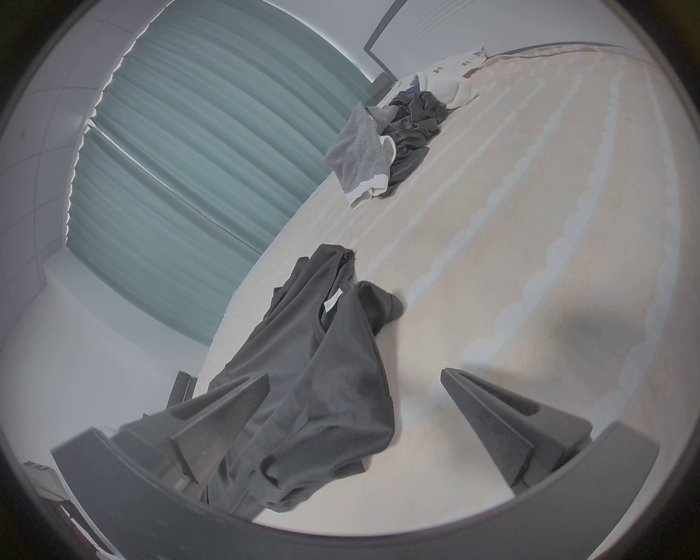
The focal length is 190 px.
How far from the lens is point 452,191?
0.619 feet

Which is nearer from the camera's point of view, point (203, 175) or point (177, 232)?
point (203, 175)

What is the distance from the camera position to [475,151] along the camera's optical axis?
0.193 meters

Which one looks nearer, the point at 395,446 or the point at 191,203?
the point at 395,446

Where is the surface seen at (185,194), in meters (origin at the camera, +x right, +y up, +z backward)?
(-1.375, 0.719, -1.186)

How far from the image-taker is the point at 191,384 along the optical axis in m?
1.630

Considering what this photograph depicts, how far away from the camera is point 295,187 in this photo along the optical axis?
4.622 feet

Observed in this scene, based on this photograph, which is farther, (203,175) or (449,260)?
(203,175)

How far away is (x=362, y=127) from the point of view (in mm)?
298

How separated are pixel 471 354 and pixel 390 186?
0.945ft

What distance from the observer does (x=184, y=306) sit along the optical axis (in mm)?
1733

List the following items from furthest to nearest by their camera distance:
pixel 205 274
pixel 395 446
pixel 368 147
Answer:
pixel 205 274 > pixel 368 147 > pixel 395 446

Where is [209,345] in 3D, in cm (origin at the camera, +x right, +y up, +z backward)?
(-188.3, -87.5, -211.1)

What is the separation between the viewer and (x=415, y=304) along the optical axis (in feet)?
0.497

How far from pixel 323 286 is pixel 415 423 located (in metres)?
0.208

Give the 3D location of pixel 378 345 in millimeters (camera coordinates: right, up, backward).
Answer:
(25, -56, -157)

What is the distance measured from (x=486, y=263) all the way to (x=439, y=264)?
4.1 cm

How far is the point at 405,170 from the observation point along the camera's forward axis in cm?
28.4

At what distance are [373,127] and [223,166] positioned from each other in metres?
1.501

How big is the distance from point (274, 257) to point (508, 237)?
31.11 inches

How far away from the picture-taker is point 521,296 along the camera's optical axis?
0.301 ft

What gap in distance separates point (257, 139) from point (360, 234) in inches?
58.08

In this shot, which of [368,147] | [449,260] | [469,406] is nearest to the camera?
[469,406]
